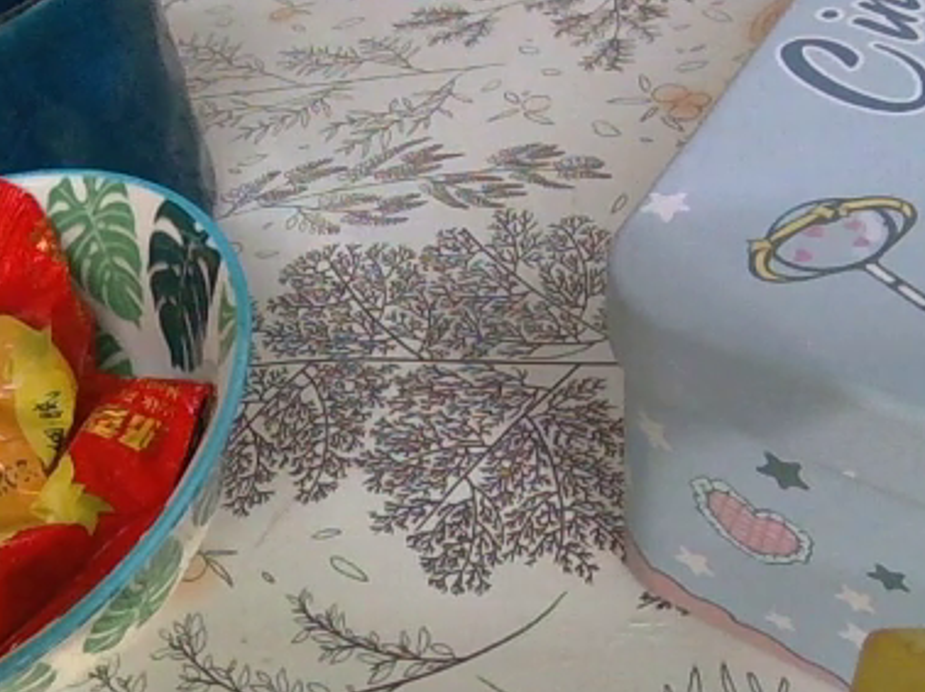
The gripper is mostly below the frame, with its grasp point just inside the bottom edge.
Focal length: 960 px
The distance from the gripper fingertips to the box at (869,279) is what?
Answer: Roughly 7.6 cm.
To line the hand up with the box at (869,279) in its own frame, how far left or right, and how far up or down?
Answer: 6.0 cm right; 2.9 cm up.
